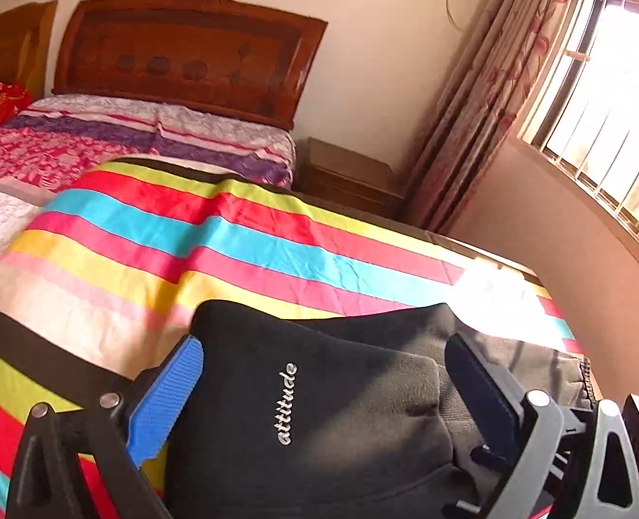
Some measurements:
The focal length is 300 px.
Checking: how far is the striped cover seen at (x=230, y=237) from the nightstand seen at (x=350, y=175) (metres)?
approx 0.976 metres
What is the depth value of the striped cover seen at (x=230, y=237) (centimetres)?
36.8 centimetres from the camera.
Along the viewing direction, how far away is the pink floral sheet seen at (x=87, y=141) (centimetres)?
The pink floral sheet seen at (x=87, y=141) sits about 76.8 centimetres away.
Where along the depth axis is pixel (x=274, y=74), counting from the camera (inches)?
It's roughly 46.0 inches from the lens.
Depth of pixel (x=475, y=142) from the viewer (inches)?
I'd say 40.7 inches.
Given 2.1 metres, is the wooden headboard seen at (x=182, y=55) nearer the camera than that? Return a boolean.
True
